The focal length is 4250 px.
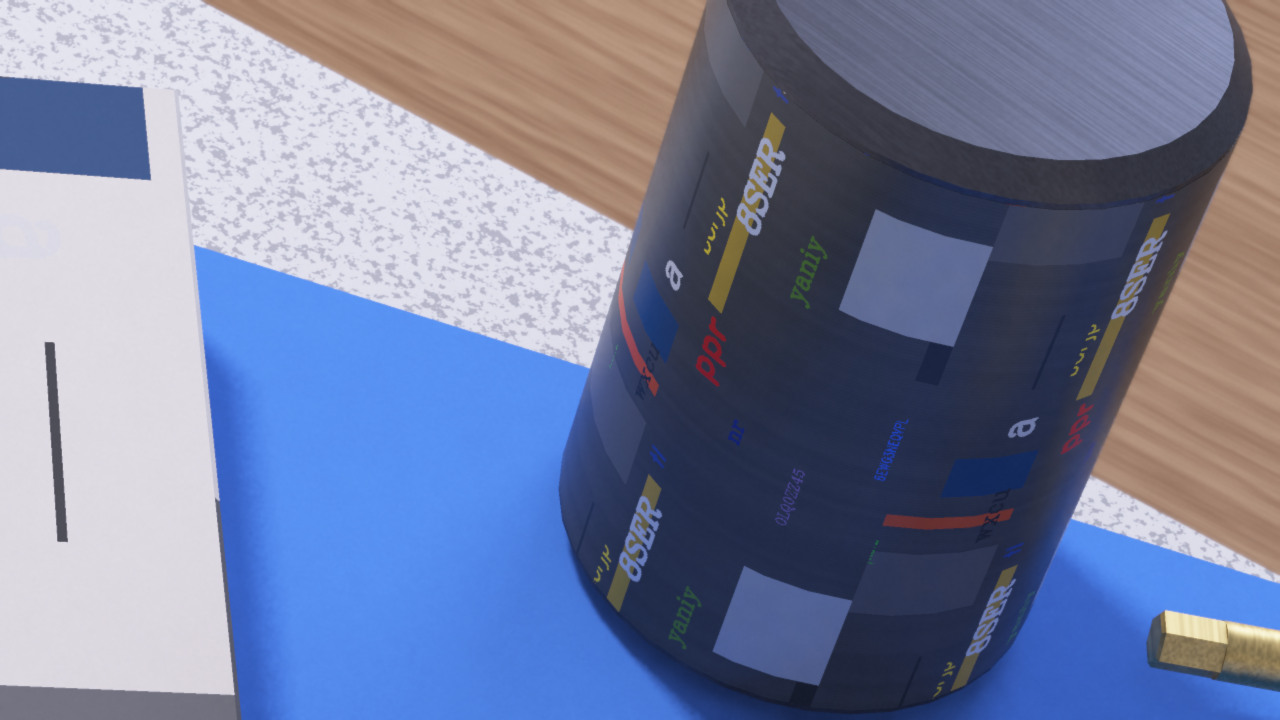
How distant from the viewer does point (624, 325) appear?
1.979ft

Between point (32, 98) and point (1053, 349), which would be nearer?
point (1053, 349)

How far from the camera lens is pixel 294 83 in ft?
2.276

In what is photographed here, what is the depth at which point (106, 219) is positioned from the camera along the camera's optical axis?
0.604 metres

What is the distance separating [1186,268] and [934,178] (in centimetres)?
131.2

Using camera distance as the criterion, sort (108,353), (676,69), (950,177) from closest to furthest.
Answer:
1. (950,177)
2. (108,353)
3. (676,69)

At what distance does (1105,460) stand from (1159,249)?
1.185 metres

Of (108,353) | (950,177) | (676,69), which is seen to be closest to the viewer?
(950,177)

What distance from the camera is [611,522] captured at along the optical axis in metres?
0.614

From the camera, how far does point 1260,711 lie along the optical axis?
642 mm

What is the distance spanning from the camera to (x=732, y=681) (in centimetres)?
61.3

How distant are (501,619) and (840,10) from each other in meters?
0.113

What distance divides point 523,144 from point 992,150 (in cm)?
125.8

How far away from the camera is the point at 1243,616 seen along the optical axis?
2.153 feet

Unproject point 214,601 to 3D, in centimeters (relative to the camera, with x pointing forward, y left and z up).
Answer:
(55.8, 5.6, -3.2)

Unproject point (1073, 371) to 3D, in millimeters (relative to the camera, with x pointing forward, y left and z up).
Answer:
(575, -59, -2)

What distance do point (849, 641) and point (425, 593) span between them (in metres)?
0.063

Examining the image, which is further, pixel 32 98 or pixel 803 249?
pixel 32 98

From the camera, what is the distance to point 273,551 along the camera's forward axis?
0.619m

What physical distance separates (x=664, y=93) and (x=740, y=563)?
1.254 metres

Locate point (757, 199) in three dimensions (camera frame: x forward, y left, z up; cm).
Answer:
(56.4, -1.6, 2.1)

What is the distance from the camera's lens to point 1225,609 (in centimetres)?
65.6
